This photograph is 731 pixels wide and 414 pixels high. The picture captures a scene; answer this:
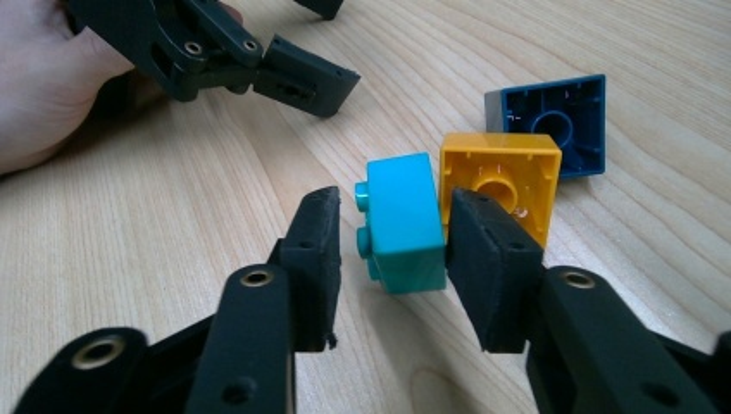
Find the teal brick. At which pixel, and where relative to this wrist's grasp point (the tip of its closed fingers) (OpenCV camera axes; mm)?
[399,221], offset (1, -5, -11)

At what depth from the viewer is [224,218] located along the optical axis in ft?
0.503

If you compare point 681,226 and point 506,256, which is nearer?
point 506,256

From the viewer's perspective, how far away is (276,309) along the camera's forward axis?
6.3 centimetres

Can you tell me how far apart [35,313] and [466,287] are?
0.165 metres

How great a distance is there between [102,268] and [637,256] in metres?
0.195

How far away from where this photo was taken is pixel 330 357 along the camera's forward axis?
11.6 cm

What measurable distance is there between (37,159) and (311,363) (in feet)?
0.591

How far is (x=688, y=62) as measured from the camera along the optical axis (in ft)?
0.496

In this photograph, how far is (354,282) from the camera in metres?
0.128

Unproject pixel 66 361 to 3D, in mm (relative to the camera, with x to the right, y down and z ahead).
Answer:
(-43, 22, 54)

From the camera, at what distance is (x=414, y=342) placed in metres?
0.114

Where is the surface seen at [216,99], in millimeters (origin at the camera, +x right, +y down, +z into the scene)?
(-78, -58, 197)

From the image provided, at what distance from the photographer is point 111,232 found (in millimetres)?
161

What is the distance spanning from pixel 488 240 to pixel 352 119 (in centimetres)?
11.0

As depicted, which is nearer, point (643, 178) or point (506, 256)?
point (506, 256)

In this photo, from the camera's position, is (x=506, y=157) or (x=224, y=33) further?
(x=224, y=33)

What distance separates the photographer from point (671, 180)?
0.412 feet
